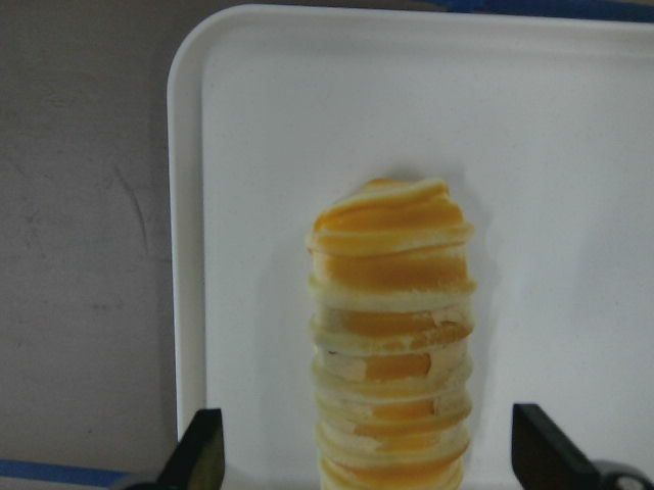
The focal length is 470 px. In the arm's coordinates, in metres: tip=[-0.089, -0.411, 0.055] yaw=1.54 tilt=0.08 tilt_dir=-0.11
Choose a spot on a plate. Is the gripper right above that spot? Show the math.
Plate: pixel (298, 104)
Where the gripper would land: (361, 393)
Offset right in the picture ~ -0.023 m
Offset up in the picture ~ 0.109 m
Picture right, in the arm's axes = (cos(yaw), sin(yaw)) = (cos(1.54), sin(1.54)) = (0.031, 1.000)
Picture up, in the arm's axes = (-sin(yaw), cos(yaw)) = (-1.000, 0.031)
Move = offset right * picture right + offset up * picture up = -0.023 * (0.031, 1.000) + 0.109 * (-1.000, 0.031) = (-0.110, -0.020) m
Goal = tip + move = (-0.089, -0.411) + (-0.110, -0.020) = (-0.199, -0.431) m
Length of the move = sqrt((-0.110)**2 + (-0.020)**2) = 0.112 m
Lined up (within 0.02 m)? 0.112 >= 0.02, so no
